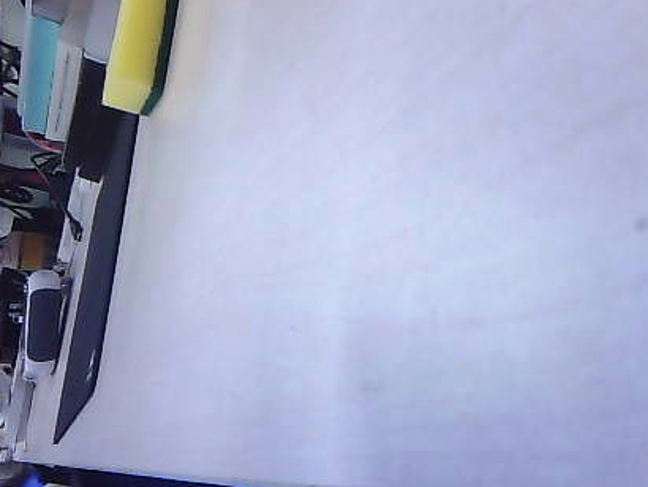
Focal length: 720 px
Out of the spot at pixel <294, 266> and the spot at pixel <244, 277>, closest to the camera is the spot at pixel <294, 266>.
From the look of it, the spot at pixel <264, 424> is 0.155 m from the camera.
The segment joining the spot at pixel <264, 424> and the spot at pixel <647, 347> has a length of 0.107 m.
Relative to the camera, the spot at pixel <274, 130> is deeper than the spot at pixel <647, 347> by 0.129 m.
Looking through the camera, the spot at pixel <324, 299> is about 0.134 m away.
The spot at pixel <33, 211> appears at a camera distance of 1.561 m.
